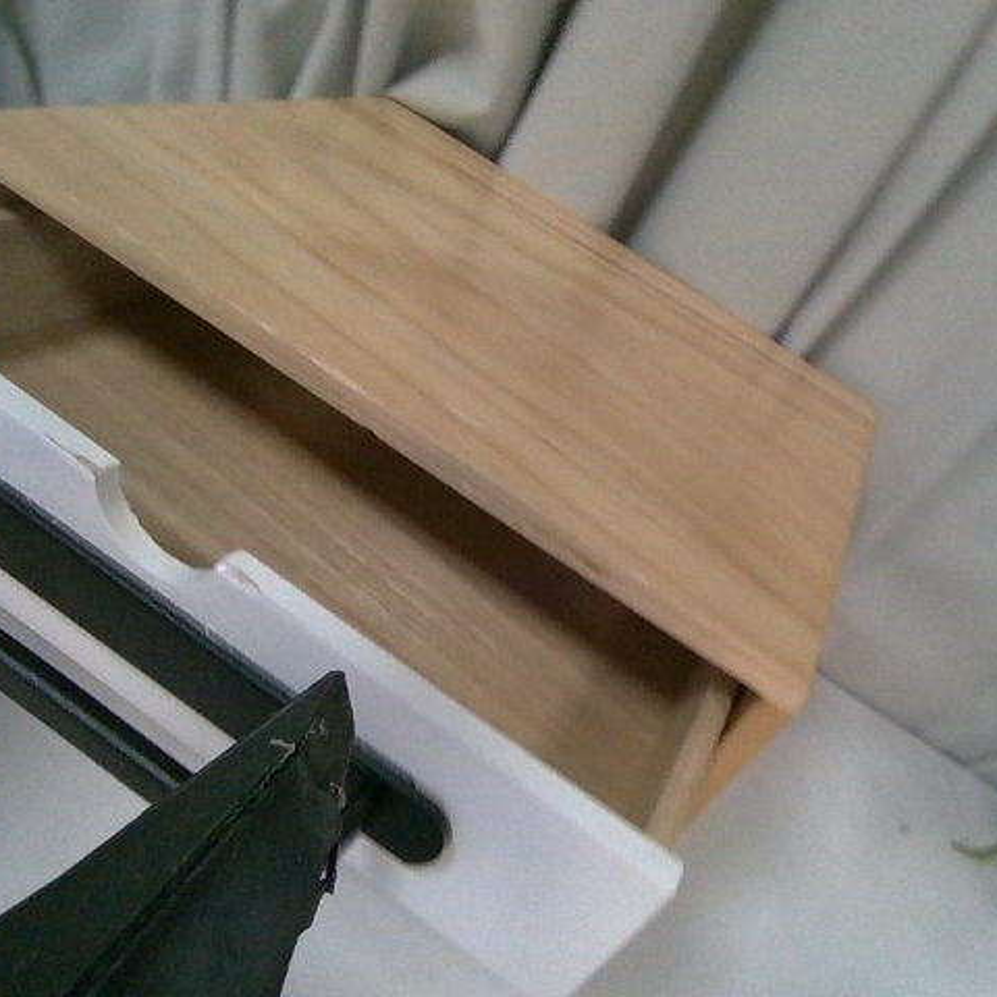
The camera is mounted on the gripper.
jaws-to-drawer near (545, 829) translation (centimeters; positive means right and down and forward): [-2.4, +9.9, +5.9]
